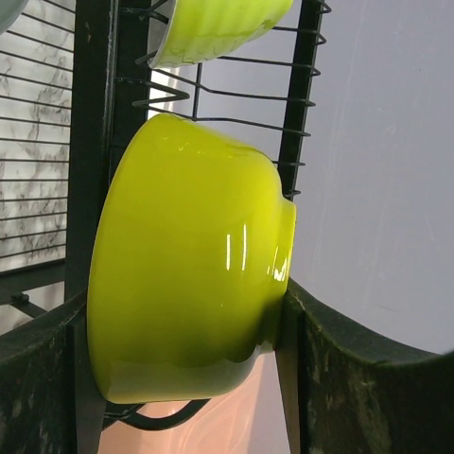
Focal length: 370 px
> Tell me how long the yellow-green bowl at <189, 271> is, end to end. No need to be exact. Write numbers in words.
eight centimetres
